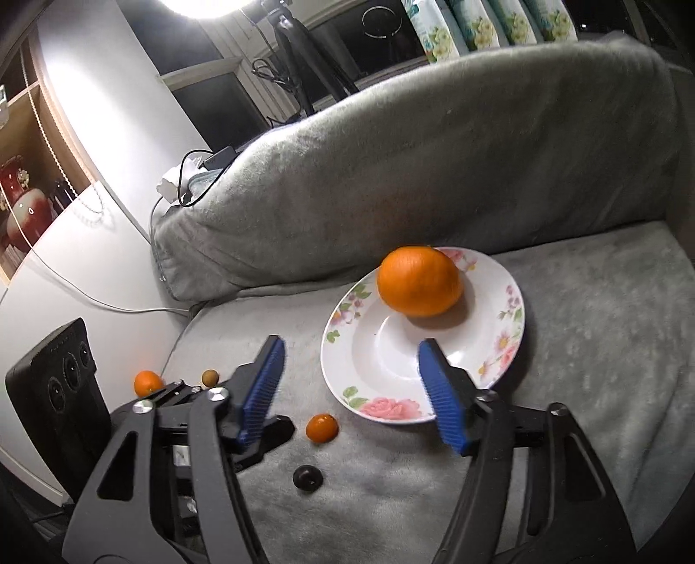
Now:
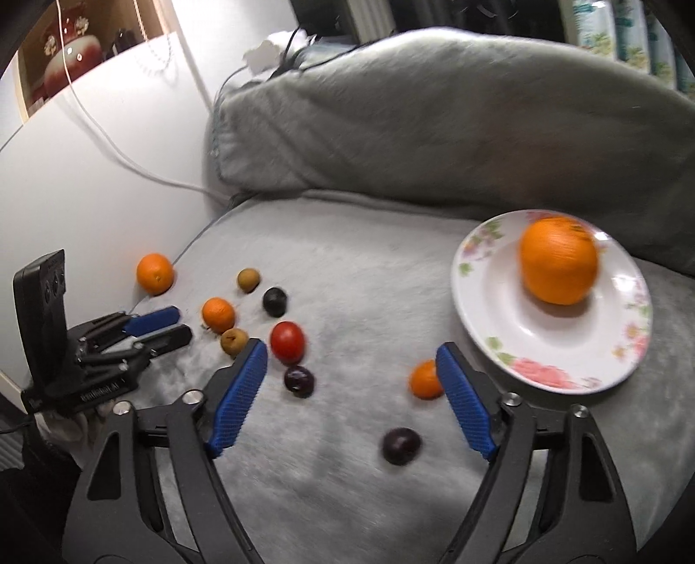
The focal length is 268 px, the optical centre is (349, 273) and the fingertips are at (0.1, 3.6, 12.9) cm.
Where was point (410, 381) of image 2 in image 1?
[306, 431]
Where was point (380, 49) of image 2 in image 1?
[232, 173]
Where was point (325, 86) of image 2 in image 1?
[209, 216]
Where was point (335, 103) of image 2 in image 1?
[221, 227]
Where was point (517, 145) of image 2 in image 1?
[353, 215]
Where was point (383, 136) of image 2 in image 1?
[263, 241]
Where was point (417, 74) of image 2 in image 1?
[258, 191]
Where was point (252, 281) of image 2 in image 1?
[212, 379]
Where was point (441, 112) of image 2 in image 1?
[286, 213]
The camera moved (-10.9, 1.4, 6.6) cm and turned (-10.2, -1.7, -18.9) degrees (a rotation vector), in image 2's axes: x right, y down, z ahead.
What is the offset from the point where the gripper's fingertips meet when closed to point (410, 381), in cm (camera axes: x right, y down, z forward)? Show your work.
In image 1: (306, 431)
Lens distortion: too large to triangulate
Estimated depth ≈ 16.2 cm
Right of the camera ≈ 4.0 cm
Down from the camera ≈ 7.0 cm
From the fingertips = (right, down, depth) - fingertips = (4.0, 7.0, 16.2) - (0.1, 3.6, 12.9) = (3.9, 3.4, 3.3) cm
Would the fingertips close on that exact spot? no
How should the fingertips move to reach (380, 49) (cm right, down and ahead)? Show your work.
In image 1: (232, 173)
Lens distortion: too large to triangulate
Estimated depth ≈ 19.4 cm
Right of the camera ≈ 3.0 cm
Down from the camera ≈ -22.2 cm
From the fingertips = (right, down, depth) - fingertips = (3.0, -22.2, 19.4) - (0.1, 3.6, 12.9) = (2.9, -25.8, 6.5) cm
Would the fingertips close on that exact spot? no
